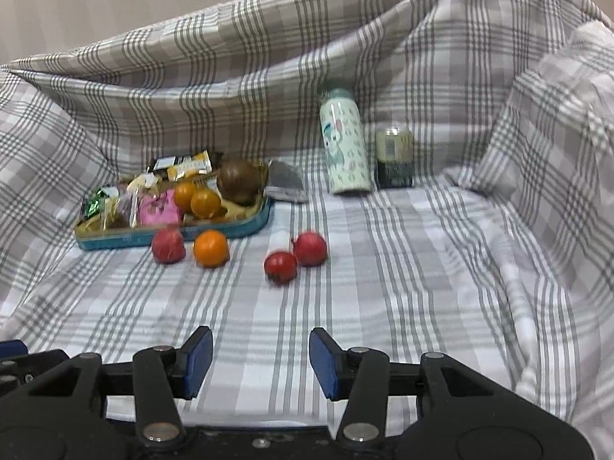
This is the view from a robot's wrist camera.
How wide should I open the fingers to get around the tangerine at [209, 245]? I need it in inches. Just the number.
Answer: 1.6
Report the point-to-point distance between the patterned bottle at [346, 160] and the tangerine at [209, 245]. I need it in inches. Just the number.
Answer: 9.2
